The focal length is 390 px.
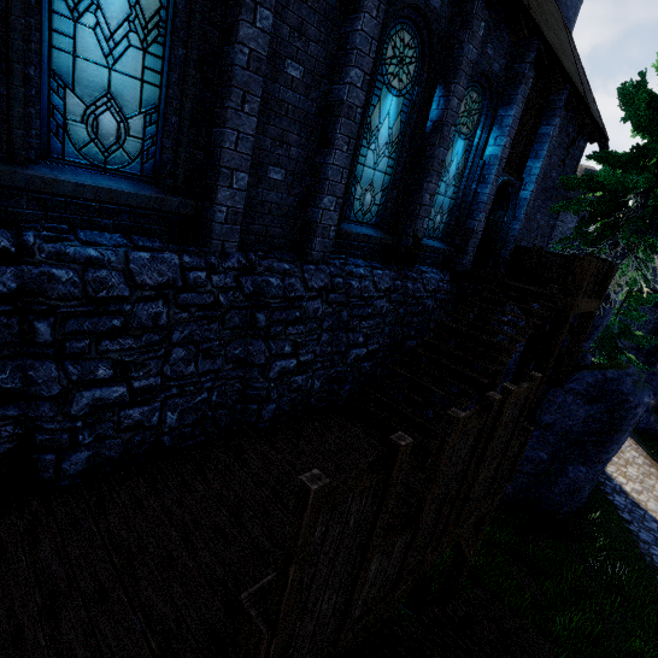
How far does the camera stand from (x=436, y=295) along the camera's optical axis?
10.3m

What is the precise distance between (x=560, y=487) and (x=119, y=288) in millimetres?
14812

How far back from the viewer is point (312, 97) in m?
6.18

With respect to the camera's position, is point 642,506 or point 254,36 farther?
point 642,506

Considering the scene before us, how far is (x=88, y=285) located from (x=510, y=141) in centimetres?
1073

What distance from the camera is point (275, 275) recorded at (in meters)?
6.34

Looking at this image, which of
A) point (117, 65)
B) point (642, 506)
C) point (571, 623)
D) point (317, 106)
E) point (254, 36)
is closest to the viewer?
point (117, 65)

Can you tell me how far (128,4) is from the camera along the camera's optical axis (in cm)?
417

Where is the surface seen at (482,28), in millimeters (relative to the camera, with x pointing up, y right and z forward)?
(6090, 3096, 7903)

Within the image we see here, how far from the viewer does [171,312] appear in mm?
5111

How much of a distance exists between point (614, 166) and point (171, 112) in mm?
15405

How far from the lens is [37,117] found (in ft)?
12.8

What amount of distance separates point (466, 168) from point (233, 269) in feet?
24.8

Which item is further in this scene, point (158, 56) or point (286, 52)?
point (286, 52)

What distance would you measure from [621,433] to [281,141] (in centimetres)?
1409

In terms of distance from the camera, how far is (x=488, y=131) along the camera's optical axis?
10.1 meters

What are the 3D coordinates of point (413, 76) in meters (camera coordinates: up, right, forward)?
(5.03, 1.68, 7.73)

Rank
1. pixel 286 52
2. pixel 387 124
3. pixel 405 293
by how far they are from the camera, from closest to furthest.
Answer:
pixel 286 52 → pixel 387 124 → pixel 405 293

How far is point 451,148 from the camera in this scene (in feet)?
31.3

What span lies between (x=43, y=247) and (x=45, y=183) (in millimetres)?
684

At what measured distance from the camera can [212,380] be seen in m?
5.92

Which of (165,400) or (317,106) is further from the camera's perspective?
(317,106)

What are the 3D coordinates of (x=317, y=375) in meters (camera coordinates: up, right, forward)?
(-0.92, -0.24, 7.60)
